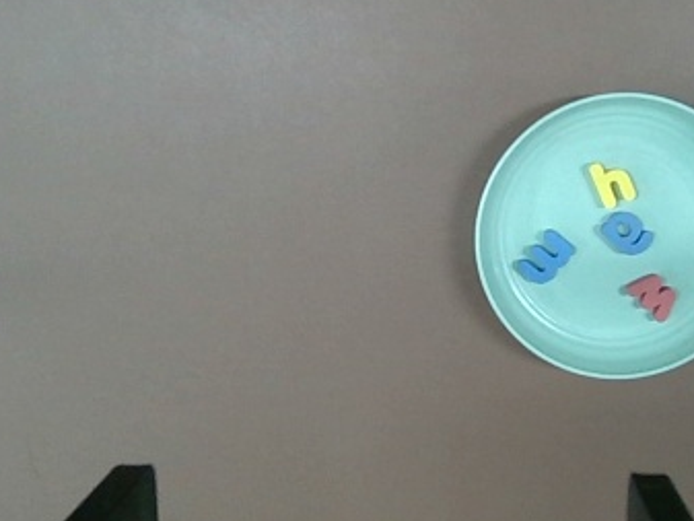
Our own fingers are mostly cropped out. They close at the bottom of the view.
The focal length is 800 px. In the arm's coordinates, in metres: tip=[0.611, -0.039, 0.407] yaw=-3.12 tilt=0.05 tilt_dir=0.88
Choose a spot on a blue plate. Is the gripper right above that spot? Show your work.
Blue plate: pixel (625, 213)
Where the gripper would land: (449, 225)
Gap right in the picture ≈ 0.123 m
Gap up in the picture ≈ 0.008 m
Picture right, in the arm's axes = (cos(yaw), sin(yaw)) = (cos(-3.12), sin(-3.12)) = (-1.000, -0.022)
Picture up, in the arm's axes = (-sin(yaw), cos(yaw)) = (0.022, -1.000)
Move = gap right × picture right + gap up × picture up = 0.123 × (-1.000, -0.022) + 0.008 × (0.022, -1.000) = (-0.123, -0.011) m
New position = tip + move = (0.611, -0.039) + (-0.123, -0.011) = (0.488, -0.050) m
Length of the move = √((-0.123)² + (-0.011)²) = 0.123 m
Lined up (within 0.02 m)? 0.123 ≥ 0.02, so no
